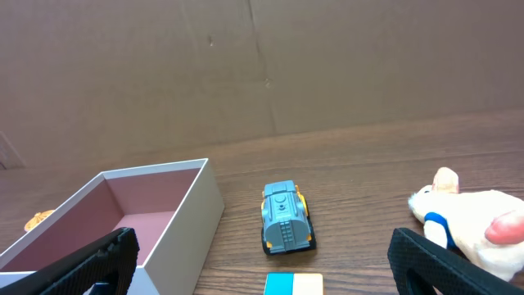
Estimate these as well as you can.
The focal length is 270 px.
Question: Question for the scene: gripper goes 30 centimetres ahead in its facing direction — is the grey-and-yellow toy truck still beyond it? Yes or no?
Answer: no

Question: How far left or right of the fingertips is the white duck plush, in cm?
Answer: Probably 19.4 centimetres right.

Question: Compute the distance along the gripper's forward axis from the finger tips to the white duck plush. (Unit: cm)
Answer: 12.1 centimetres more.

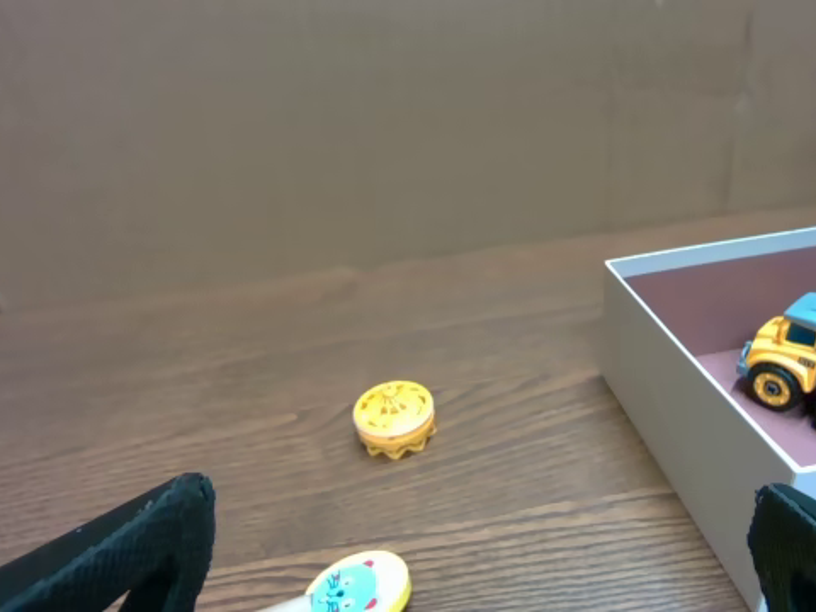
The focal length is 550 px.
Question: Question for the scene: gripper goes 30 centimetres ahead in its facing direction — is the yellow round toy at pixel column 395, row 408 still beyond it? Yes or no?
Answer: no

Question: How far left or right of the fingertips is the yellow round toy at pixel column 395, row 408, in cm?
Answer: Probably 5.7 centimetres left.

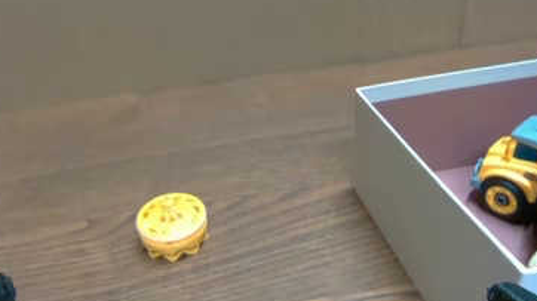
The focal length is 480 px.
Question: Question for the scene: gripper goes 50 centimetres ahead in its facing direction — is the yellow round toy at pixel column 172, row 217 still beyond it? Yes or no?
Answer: no

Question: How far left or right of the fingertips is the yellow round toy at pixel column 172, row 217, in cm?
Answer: Probably 5.7 centimetres left.

